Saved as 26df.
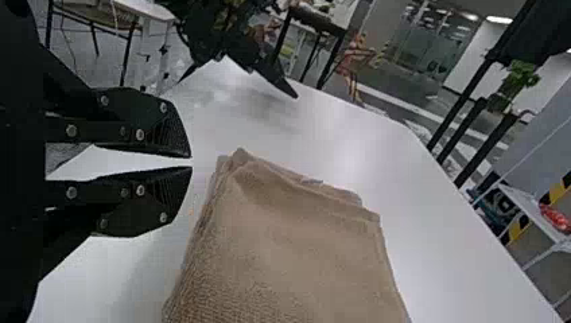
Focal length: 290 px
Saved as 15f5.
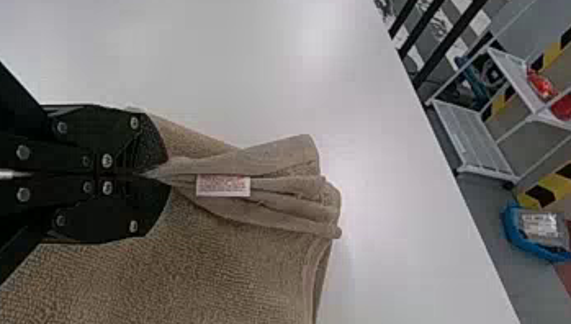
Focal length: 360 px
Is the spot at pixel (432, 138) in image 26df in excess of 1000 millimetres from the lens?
yes

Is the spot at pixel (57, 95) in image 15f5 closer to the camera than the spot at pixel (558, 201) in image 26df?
yes

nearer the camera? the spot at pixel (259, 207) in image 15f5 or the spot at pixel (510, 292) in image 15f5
the spot at pixel (259, 207) in image 15f5

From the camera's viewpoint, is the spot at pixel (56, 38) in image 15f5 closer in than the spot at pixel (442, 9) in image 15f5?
yes

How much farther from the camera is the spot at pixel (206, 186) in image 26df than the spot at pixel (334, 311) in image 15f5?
66 millimetres

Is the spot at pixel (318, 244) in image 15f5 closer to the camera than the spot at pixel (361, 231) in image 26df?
yes

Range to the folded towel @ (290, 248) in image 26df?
270 millimetres

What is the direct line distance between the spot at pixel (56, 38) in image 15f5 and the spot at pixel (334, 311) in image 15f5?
345 millimetres

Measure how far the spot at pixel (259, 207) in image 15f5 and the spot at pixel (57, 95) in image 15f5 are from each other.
192 millimetres

